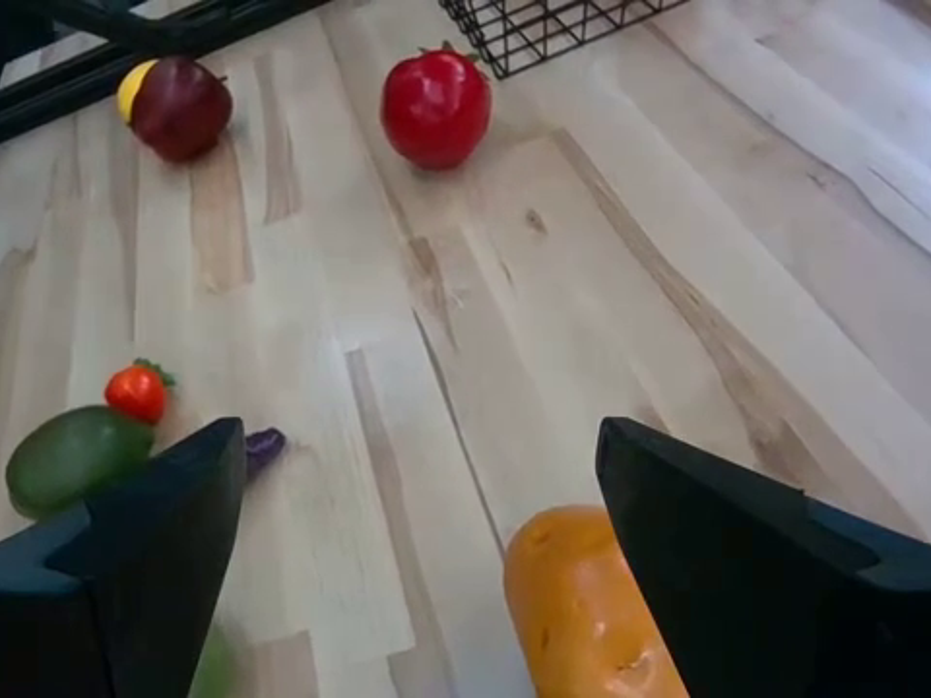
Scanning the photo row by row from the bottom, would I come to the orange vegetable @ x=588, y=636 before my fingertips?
Yes.
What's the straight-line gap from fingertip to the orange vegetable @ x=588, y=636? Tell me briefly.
The gap is 0.117 metres.
